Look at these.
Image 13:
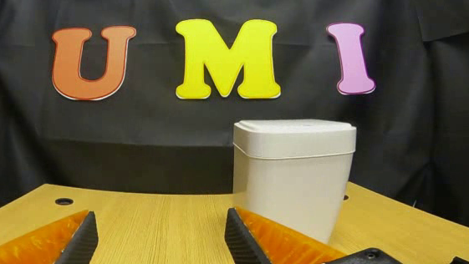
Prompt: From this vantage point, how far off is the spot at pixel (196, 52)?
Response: Roughly 81.5 cm

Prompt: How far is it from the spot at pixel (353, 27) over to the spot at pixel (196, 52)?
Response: Roughly 61.1 cm

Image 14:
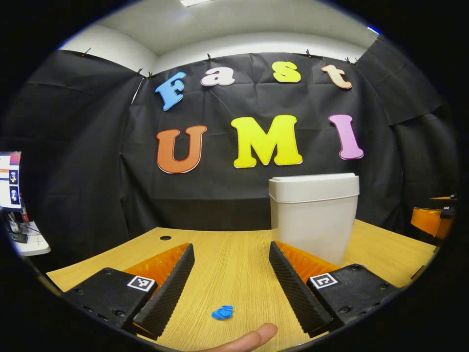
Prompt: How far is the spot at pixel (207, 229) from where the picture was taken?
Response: Roughly 71.6 cm

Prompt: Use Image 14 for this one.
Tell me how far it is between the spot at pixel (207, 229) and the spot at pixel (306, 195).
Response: Roughly 59.3 cm

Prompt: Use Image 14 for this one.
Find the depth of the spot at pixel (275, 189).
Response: Roughly 28.2 cm

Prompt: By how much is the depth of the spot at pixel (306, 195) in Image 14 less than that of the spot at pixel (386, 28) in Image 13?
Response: 60.0 cm

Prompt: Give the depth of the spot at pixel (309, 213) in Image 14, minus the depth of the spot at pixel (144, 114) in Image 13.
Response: -52.9 cm

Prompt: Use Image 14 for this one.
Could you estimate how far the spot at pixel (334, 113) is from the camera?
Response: Roughly 69.8 cm

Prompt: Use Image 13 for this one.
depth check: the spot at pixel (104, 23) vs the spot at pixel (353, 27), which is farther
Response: The spot at pixel (353, 27)

